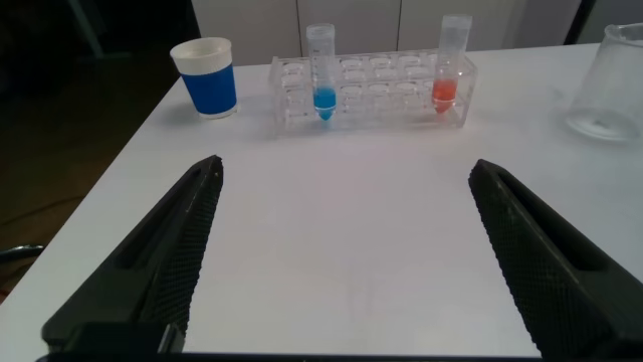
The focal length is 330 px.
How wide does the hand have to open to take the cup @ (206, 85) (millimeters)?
My estimate is 63mm.
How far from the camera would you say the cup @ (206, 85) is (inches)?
The cup @ (206, 85) sits about 16.7in away.
